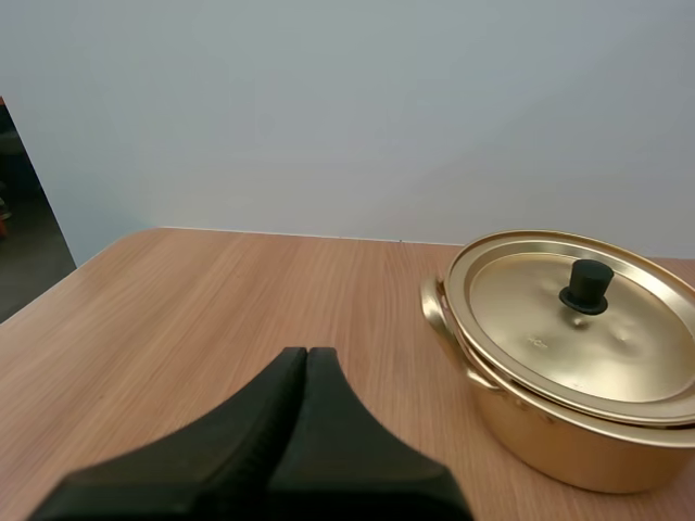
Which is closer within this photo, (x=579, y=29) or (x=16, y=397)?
(x=16, y=397)

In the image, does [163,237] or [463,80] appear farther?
[163,237]

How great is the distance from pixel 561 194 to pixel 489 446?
0.984 ft

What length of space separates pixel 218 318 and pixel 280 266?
0.313ft

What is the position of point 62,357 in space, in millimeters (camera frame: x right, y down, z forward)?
(-225, 81, 326)

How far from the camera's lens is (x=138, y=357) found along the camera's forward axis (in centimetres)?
32.5

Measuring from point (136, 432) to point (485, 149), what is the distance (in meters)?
0.388

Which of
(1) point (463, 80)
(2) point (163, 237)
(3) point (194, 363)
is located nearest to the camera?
(3) point (194, 363)

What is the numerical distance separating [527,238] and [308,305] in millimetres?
191

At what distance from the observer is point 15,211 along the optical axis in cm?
210.6

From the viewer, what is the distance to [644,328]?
0.238m

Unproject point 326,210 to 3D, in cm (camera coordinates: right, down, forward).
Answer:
(-3.0, -5.1, 48.6)

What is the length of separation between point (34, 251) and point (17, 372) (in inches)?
71.59

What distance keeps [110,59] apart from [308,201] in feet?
0.797

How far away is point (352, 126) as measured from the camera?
43.2 cm

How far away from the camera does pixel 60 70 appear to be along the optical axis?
1.410ft

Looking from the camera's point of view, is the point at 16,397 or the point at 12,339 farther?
the point at 12,339

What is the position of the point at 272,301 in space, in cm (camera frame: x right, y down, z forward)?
(-7.4, 4.3, 38.8)

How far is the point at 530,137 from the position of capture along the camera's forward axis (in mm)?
420

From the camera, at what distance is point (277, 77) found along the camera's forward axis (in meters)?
0.412

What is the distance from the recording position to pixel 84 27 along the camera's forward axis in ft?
1.326

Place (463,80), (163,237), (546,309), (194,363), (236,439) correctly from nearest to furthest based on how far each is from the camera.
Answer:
(236,439)
(546,309)
(194,363)
(463,80)
(163,237)

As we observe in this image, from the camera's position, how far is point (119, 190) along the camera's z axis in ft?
1.650
